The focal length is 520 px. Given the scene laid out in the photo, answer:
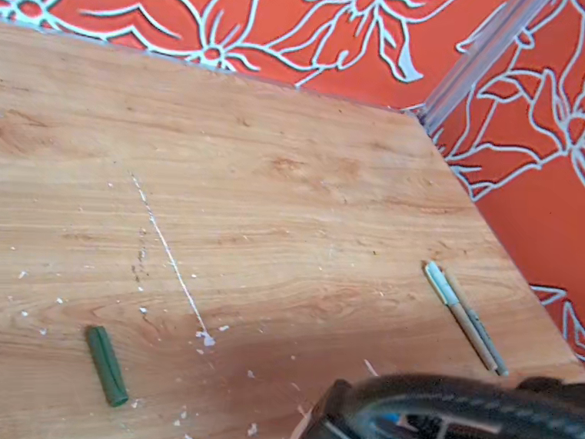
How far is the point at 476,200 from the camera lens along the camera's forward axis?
943 millimetres

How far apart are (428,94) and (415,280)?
1.460 feet

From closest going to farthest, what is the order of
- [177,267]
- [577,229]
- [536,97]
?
[177,267] < [577,229] < [536,97]

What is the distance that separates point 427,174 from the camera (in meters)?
0.83

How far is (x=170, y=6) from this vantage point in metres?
0.64

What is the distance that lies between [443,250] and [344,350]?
27.2cm

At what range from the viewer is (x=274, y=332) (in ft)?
1.52

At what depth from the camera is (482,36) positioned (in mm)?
915

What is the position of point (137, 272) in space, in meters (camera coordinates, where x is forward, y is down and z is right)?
(0.425, 0.043, -0.132)

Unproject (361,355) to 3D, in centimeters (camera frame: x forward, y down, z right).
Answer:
(50.6, 12.6, 6.6)

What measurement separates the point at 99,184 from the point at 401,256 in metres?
0.37

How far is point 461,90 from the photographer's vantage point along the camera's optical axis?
0.96 metres

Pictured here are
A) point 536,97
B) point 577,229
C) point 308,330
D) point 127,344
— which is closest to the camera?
point 127,344

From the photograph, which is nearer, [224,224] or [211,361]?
[211,361]

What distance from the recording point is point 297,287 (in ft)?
1.70

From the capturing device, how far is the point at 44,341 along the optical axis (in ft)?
1.13

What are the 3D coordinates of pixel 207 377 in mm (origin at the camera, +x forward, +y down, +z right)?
(396, 118, -68)

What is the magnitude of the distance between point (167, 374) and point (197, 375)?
2.4 centimetres

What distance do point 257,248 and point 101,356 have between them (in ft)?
0.68

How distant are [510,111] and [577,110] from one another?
4.04 inches

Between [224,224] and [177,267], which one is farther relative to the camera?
[224,224]

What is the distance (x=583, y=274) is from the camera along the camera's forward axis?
80.8cm
